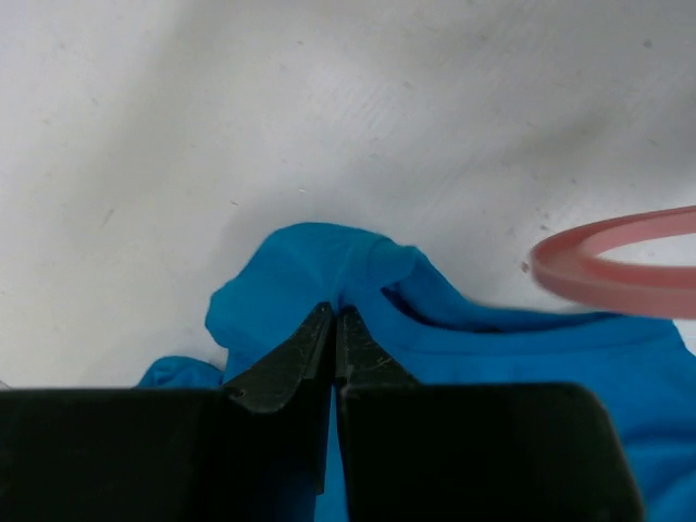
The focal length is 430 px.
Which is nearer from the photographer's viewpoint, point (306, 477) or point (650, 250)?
point (306, 477)

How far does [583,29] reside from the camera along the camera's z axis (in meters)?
0.219

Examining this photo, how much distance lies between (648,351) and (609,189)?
90 mm

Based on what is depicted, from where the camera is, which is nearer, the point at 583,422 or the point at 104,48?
the point at 583,422

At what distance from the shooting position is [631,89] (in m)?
0.223

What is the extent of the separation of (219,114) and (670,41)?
0.244 m

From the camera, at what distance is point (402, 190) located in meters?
0.245

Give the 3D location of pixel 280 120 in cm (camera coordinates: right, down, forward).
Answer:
(-4.1, -8.4, 24.3)

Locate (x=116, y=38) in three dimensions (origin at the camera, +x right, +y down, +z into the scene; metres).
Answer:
(-0.135, -0.132, 0.242)

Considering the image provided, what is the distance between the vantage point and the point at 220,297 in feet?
0.774

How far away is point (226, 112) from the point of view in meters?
0.245

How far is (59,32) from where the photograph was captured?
0.244 m

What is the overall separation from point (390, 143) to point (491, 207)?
0.068m

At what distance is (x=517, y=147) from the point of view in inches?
9.23

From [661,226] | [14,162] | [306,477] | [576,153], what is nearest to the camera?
[306,477]

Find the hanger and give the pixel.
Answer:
(620, 261)

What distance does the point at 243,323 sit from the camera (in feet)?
0.748

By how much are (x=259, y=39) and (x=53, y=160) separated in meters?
0.149
